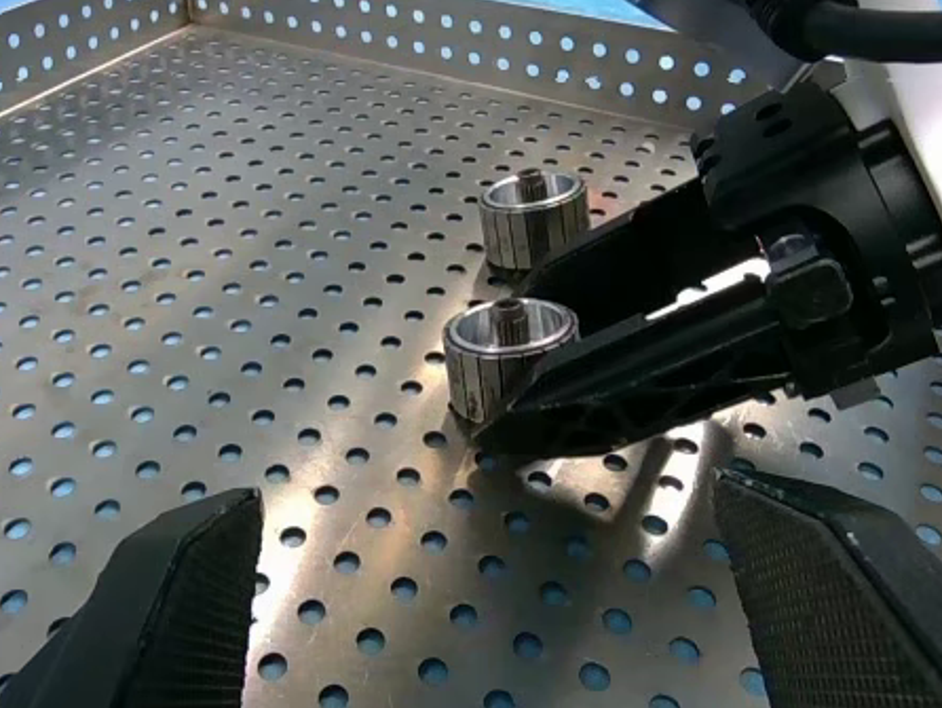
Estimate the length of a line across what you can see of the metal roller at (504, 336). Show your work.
True size: about 3.4 cm
Edge pixels: (450, 387), (543, 301)
Apparent size = sqrt((543 - 450)^2 + (387 - 301)^2) = 127 px
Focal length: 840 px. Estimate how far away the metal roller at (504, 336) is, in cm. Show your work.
Distance from the camera = focal length * true size / apparent size = 840 * 3.4 / 127 = 22.5 cm
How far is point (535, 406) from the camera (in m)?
0.18
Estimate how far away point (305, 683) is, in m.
0.17
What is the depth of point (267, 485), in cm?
21.1
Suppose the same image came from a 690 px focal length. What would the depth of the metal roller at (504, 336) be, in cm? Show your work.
Distance from the camera = focal length * true size / apparent size = 690 * 3.4 / 127 = 18.5 cm
